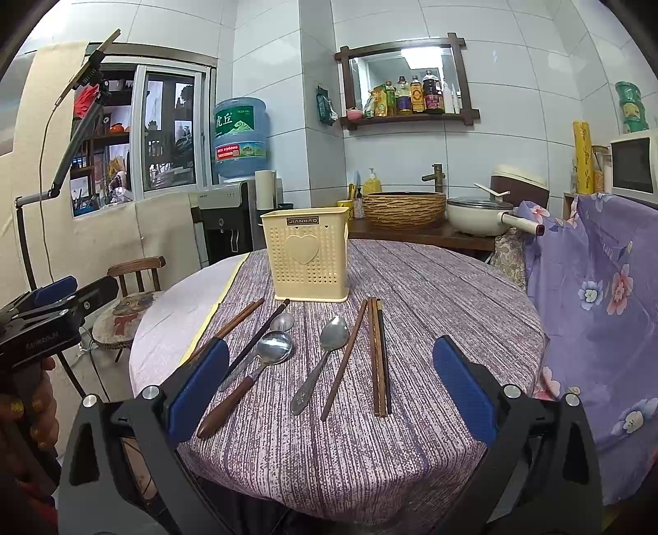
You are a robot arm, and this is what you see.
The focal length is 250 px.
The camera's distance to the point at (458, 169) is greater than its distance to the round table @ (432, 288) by 670 millimetres.
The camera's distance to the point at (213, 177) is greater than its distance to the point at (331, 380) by 948 millimetres.
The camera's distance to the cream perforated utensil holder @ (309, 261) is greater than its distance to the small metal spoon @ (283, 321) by 58 millimetres.
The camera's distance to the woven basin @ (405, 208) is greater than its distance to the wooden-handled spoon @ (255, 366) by 646 millimetres.
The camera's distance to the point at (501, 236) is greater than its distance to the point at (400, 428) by 584 millimetres.
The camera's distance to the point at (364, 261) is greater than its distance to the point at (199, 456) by 480 millimetres.
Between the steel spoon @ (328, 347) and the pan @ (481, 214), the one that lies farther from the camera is the pan.
